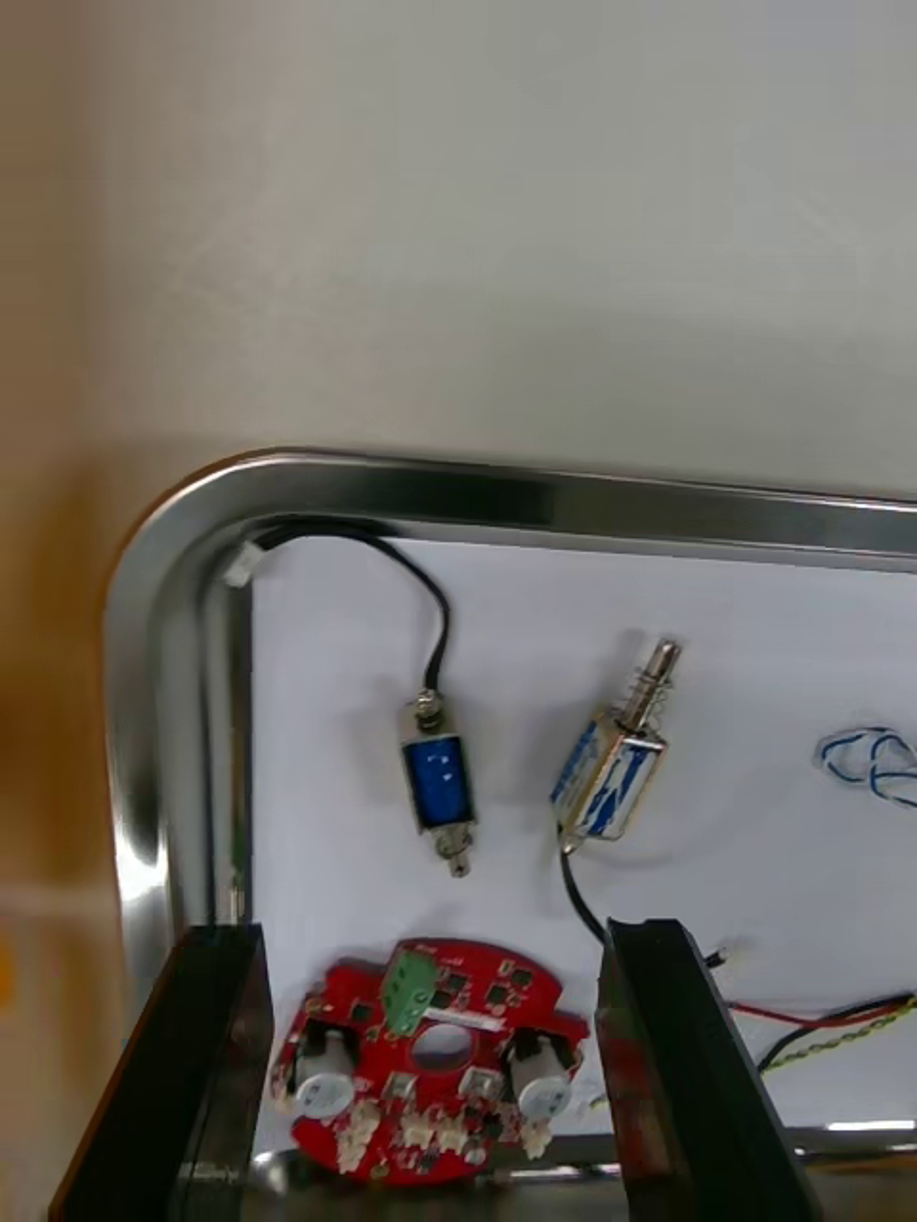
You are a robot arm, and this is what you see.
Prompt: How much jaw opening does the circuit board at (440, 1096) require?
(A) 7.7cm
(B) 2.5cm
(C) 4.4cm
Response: A

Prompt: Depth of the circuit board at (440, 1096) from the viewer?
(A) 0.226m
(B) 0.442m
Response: A

